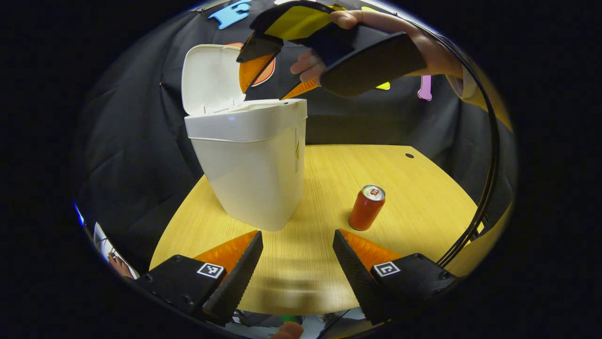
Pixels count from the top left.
Query: what is distance between the surface at (195,111) and the surface at (206,231)
Say it as you would aloud.
Result: twelve inches
Query: Between the surface at (306,200) and the surface at (292,184), which is further from where the shot was taken?
Result: the surface at (306,200)
Query: Roughly how far is the surface at (190,131) from the surface at (379,121) in the actual scene? Say it as you would aloud.
Result: twenty-nine inches
Query: Find the depth of the surface at (206,231). Say it as you would aloud.
Result: twelve inches
Query: Calculate the distance from the surface at (292,184) to the surface at (306,200). Say it as you would aloud.
Result: five inches
Query: Which of the two, the surface at (190,131) or the surface at (292,206), is further from the camera?
Result: the surface at (292,206)
Query: Give me the range from the camera to the surface at (195,111). Say it as you would aloud.
Result: nine inches
